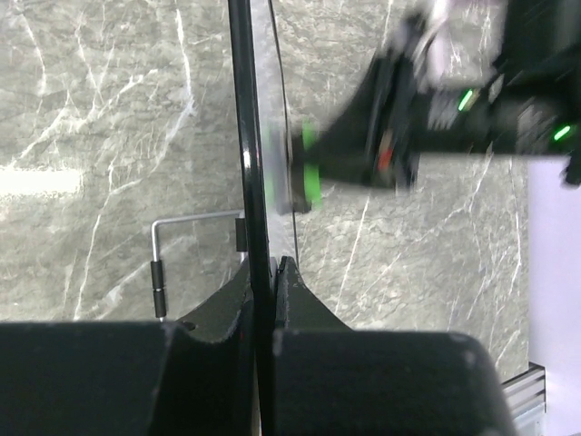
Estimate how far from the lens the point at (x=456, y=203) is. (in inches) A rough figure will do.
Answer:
The depth is 22 inches.
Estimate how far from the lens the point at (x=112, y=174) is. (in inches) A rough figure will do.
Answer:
The depth is 13 inches.
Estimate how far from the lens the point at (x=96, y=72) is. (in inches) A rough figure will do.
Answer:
The depth is 12 inches.
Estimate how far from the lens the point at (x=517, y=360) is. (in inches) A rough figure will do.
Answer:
The depth is 26 inches.
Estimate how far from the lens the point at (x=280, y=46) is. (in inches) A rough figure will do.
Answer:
The depth is 16 inches.
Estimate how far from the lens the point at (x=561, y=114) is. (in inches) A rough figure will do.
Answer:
The depth is 9 inches.
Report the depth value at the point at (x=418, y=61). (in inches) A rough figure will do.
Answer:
Maybe 10 inches.
